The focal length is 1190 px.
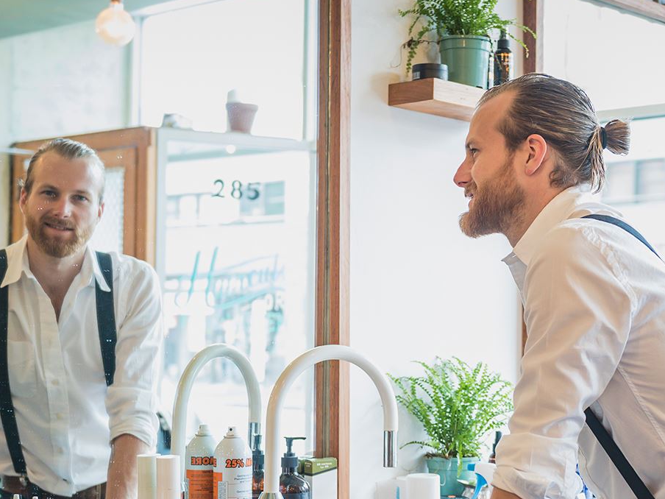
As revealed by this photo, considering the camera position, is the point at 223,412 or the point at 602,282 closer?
the point at 602,282

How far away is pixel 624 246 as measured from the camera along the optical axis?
61.3 inches

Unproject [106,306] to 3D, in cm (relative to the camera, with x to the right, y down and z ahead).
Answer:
(-40, 10, 214)

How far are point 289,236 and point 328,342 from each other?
23 centimetres

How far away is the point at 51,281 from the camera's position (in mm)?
2064

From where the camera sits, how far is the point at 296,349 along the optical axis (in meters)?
2.45

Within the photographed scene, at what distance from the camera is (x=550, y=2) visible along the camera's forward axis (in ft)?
10.0

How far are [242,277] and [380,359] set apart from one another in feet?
1.32

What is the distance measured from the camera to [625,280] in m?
1.53

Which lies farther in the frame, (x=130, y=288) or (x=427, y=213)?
(x=427, y=213)

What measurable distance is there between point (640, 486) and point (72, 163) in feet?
3.57

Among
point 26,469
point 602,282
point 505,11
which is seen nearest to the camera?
point 602,282

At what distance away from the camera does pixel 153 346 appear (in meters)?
2.20

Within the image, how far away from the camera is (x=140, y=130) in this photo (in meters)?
2.18

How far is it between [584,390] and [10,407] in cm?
99

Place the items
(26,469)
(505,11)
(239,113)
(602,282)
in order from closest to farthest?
(602,282) < (26,469) < (239,113) < (505,11)

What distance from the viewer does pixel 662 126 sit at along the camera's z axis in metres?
3.49

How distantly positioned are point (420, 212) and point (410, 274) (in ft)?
0.48

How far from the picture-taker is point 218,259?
234 centimetres

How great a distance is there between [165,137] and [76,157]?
0.21 meters

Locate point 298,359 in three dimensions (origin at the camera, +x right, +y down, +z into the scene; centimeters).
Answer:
(-6, 20, 219)

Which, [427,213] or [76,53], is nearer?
[76,53]

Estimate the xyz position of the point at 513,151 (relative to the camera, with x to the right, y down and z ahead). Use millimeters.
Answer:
(280, -152, 1832)
